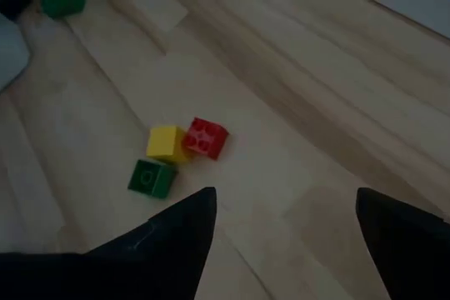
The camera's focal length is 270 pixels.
How far should the hand move laterally to line up with the green brick @ (x=154, y=175)?
Options: 11.7 centimeters to the left | 11.7 centimeters to the right
11.7 centimeters to the left
Give the along-axis distance from the fingertip plane to the green brick @ (x=154, y=175).
Options: 14.0 centimeters | 21.7 centimeters | 33.8 centimeters
14.0 centimeters
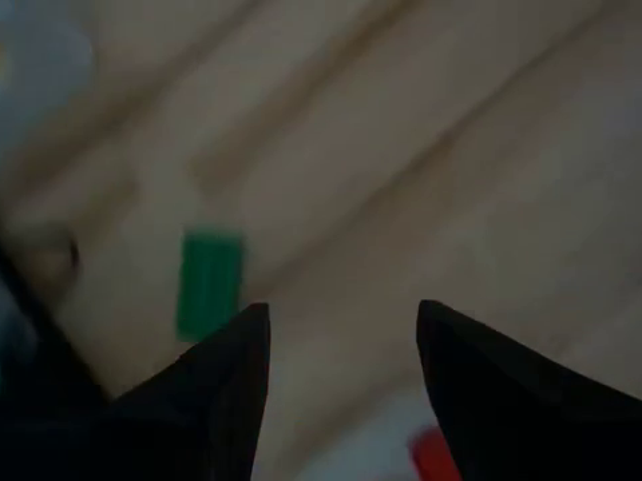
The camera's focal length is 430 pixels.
How far should the hand move laterally to line up with the green block @ (x=213, y=249)?
Options: 6.6 centimeters to the right | 6.6 centimeters to the left
6.6 centimeters to the left
Give the along-axis distance from the fingertip plane to the green block @ (x=213, y=249).
Options: 8.8 centimeters | 14.2 centimeters
14.2 centimeters
